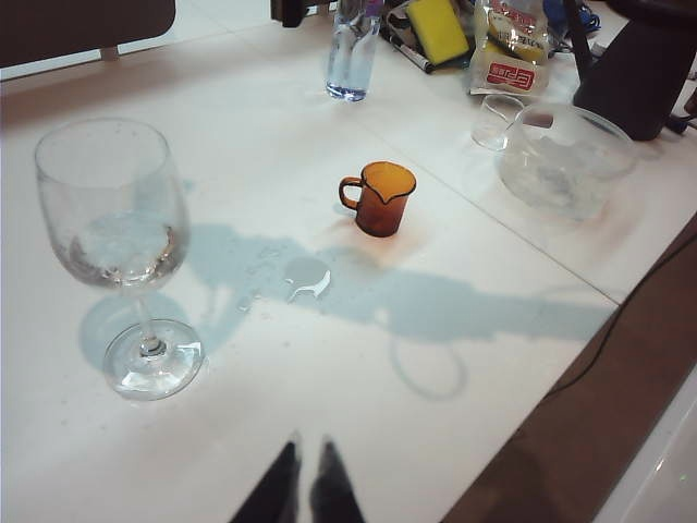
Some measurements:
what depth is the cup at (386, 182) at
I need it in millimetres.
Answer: 517 mm
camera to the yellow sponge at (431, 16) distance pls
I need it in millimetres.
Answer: 799 mm
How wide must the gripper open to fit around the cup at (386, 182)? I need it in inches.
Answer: 3.0 in
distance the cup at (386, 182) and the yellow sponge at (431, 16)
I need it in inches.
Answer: 16.9 in
